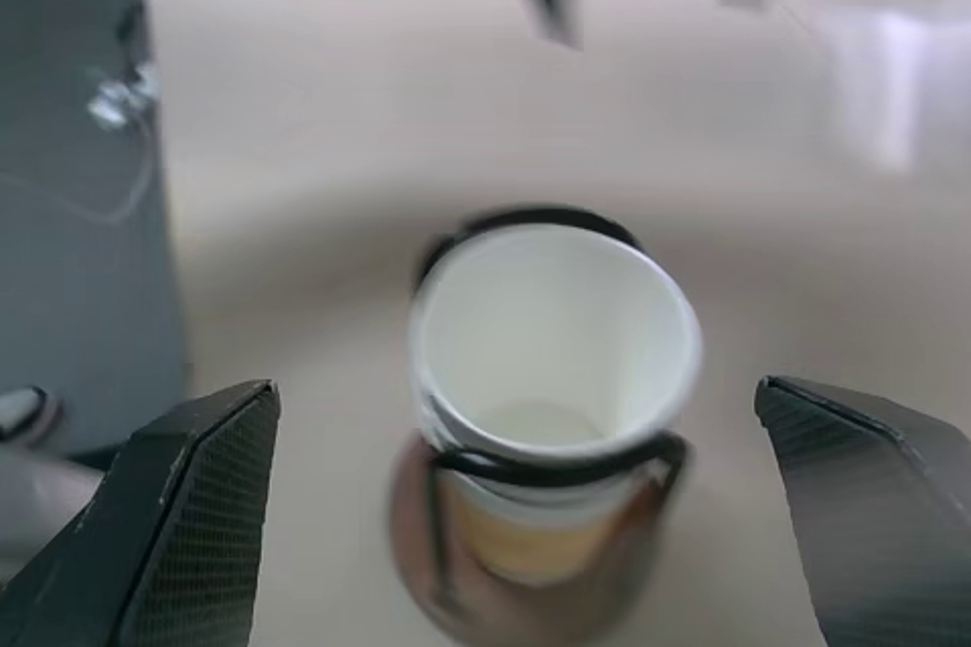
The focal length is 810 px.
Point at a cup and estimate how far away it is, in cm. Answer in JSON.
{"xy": [556, 345], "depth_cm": 24.2}
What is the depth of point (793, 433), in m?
0.094
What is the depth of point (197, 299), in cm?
38.4
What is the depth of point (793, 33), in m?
0.476
